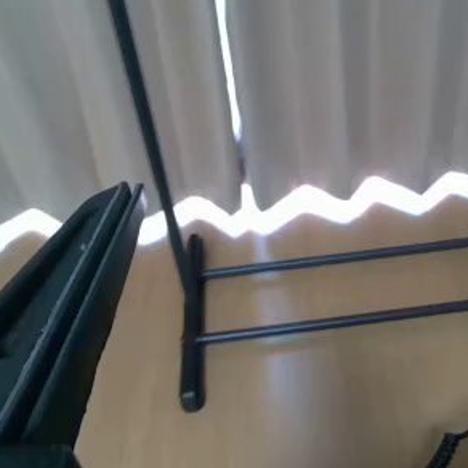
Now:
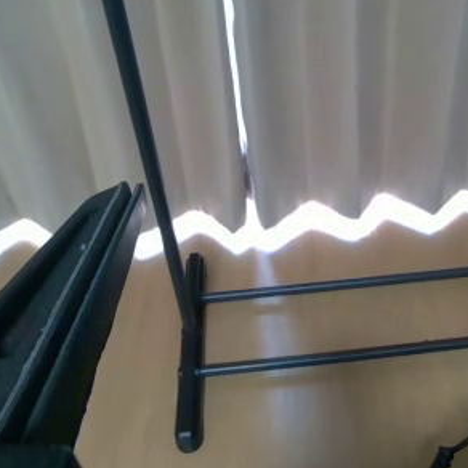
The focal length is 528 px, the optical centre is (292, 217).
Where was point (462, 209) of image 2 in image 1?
[449, 190]
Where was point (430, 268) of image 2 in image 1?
[417, 244]
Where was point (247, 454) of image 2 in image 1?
[247, 412]
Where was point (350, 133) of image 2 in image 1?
[338, 117]
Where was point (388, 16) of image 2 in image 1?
[370, 5]
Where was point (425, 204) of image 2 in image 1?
[413, 185]
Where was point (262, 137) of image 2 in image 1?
[255, 126]
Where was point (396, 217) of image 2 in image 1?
[386, 199]
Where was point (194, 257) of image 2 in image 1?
[194, 237]
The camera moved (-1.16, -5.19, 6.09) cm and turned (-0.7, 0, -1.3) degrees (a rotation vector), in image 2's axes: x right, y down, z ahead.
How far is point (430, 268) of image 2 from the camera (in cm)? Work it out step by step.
In image 1: (417, 244)
Lens distortion: small
Without the rotation = (417, 244) rotated by (0.7, 0, 1.3) degrees = (416, 240)
Disparity in y = 240 - 268 = -28 px
Pixels from centre = 240 - 217 = 23 px
Depth = (focal length × move down - pixels from centre × move ahead) / disparity = (528 × (-5.19) - 23 × 6.09) / (-28) = (-2740.32 - 140.07) / (-28) = -2880.39 / (-28) = 102.9 cm
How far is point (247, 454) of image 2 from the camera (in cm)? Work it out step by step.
In image 1: (247, 412)
Lens distortion: small
Without the rotation = (247, 412) rotated by (0.7, 0, 1.3) degrees = (243, 404)
Disparity in y = 404 - 454 = -50 px
Pixels from centre = 404 - 217 = 187 px
Depth = (focal length × move down - pixels from centre × move ahead) / disparity = (528 × (-5.19) - 187 × 6.09) / (-50) = (-2740.32 - 1138.83) / (-50) = -3879.15 / (-50) = 77.6 cm
